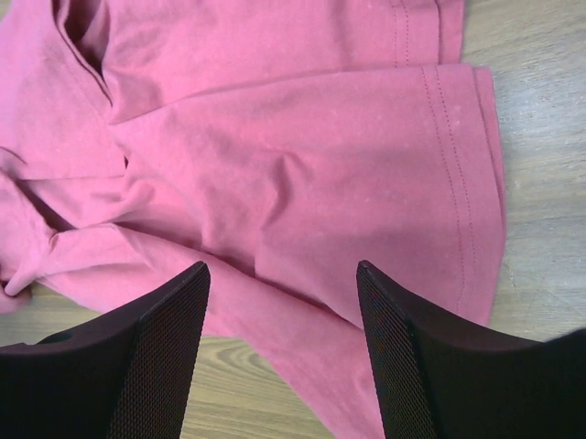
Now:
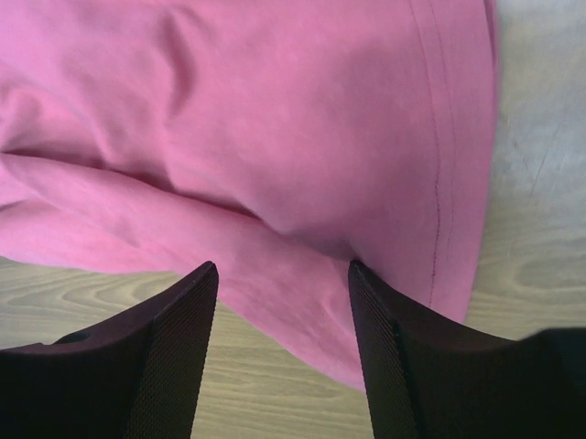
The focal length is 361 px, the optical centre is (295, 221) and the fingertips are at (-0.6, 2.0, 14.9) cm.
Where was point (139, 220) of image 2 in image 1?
[224, 295]
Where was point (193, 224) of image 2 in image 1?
[267, 305]
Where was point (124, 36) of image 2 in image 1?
[248, 168]
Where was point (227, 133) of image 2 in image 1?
[308, 241]
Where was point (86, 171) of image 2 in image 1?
[188, 251]
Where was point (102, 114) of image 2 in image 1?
[215, 214]
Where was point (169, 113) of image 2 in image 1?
[267, 222]
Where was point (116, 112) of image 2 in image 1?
[225, 213]
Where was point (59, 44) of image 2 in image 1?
[201, 166]
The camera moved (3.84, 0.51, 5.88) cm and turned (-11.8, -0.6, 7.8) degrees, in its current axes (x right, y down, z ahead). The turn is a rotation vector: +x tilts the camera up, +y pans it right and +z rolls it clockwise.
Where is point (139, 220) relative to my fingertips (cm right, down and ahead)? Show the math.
Same point in image 1: (224, 295)
Lens distortion: small
Without the rotation = (224, 295) rotated by (11.8, 0.6, -7.8) degrees = (235, 228)
Disparity in x = 235 - 139 = 96 px
Pixels from centre = 235 - 295 = -60 px
Depth = (focal length × move right - pixels from centre × move ahead) / disparity = (361 × 3.84 - (-60) × 5.88) / 96 = (1386.24 - (-352.8)) / 96 = 1739.04 / 96 = 18.1 cm
Right of the camera = (x - centre x) × depth / focal length = (139 - 295) × 18.1 / 361 = -7.8 cm
Down from the camera = (y - centre y) × depth / focal length = (220 - 221) × 18.1 / 361 = -0.1 cm
From the fingertips = (right, down, depth) - fingertips = (-7.8, -0.1, 18.1) - (-0.6, 2.0, 14.9) = (-7.2, -2.1, 3.2) cm
If I closed now, would that point be between the fingertips? no
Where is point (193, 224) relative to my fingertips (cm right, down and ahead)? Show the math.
Same point in image 1: (267, 305)
Lens distortion: small
Without the rotation = (267, 305) rotated by (11.8, 0.6, -7.8) degrees = (278, 232)
Disparity in x = 278 - 193 = 85 px
Pixels from centre = 278 - 295 = -17 px
Depth = (focal length × move right - pixels from centre × move ahead) / disparity = (361 × 3.84 - (-17) × 5.88) / 85 = (1386.24 - (-99.96)) / 85 = 1486.2 / 85 = 17.5 cm
Right of the camera = (x - centre x) × depth / focal length = (193 - 295) × 17.5 / 361 = -4.9 cm
Down from the camera = (y - centre y) × depth / focal length = (224 - 221) × 17.5 / 361 = 0.1 cm
From the fingertips = (right, down, depth) - fingertips = (-4.9, 0.1, 17.5) - (-0.6, 2.0, 14.9) = (-4.3, -1.9, 2.6) cm
If I closed now, would that point be between the fingertips? no
